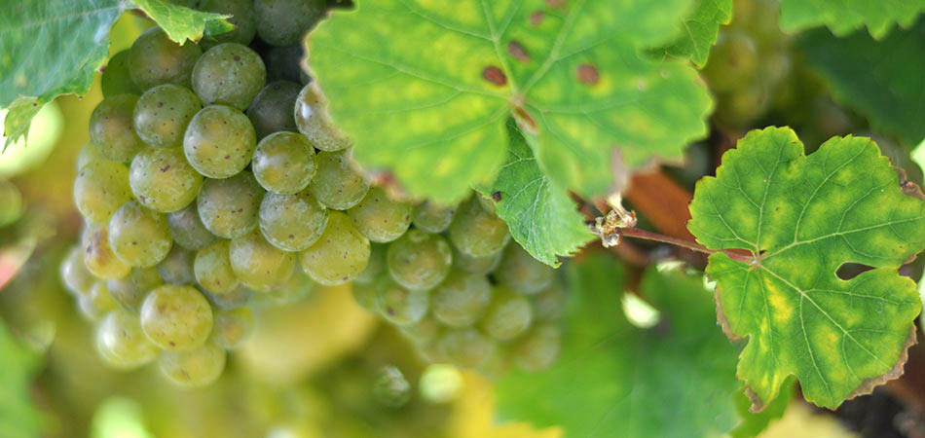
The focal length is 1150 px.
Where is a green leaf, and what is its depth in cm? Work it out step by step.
Position in the image: (536, 205)
Endpoints: (508, 122), (565, 254)
Size in the image = √((565 - 508)² + (254 - 122)²) = 144 px
True size ≈ 2.6 cm
Depth = focal length × true size / size in the image = 1150 × 2.6 / 144 = 20.8 cm
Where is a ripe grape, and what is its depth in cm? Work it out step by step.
Position in the image: (229, 75)
Endpoints: (193, 81), (266, 70)
Size in the image = √((266 - 193)² + (81 - 70)²) = 74 px
True size ≈ 1.4 cm
Depth = focal length × true size / size in the image = 1150 × 1.4 / 74 = 21.8 cm
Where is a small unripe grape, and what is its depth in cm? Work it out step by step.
Position in the image: (336, 252)
Endpoints: (317, 281), (352, 224)
Size in the image = √((352 - 317)² + (281 - 224)²) = 67 px
True size ≈ 1.3 cm
Depth = focal length × true size / size in the image = 1150 × 1.3 / 67 = 22.3 cm
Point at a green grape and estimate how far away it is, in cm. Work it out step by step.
Position in the image: (219, 141)
Endpoints: (200, 172), (239, 111)
Size in the image = √((239 - 200)² + (172 - 111)²) = 72 px
True size ≈ 1.4 cm
Depth = focal length × true size / size in the image = 1150 × 1.4 / 72 = 22.4 cm
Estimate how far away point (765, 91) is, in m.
0.287
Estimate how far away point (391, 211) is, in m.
0.226
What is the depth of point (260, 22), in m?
0.232
